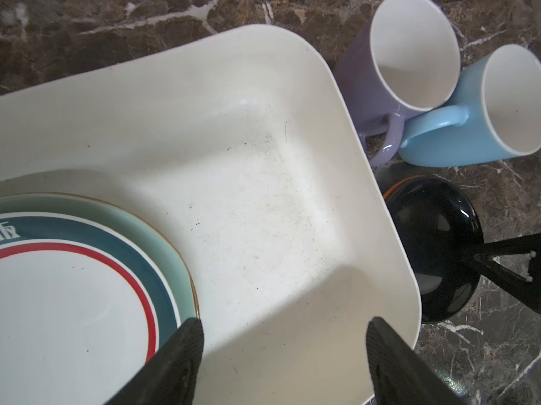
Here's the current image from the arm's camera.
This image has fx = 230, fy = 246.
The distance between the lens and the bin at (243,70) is 19 cm.
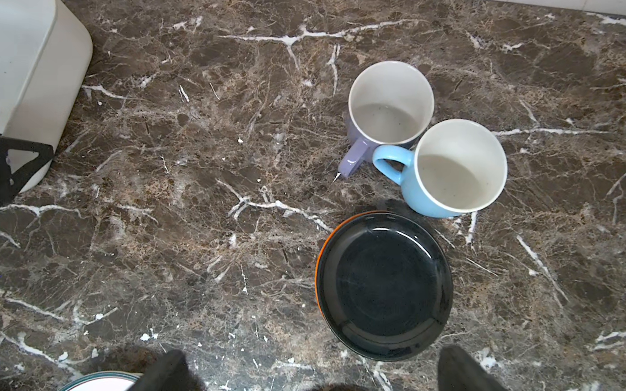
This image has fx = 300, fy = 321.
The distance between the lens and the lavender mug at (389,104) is 37 cm.
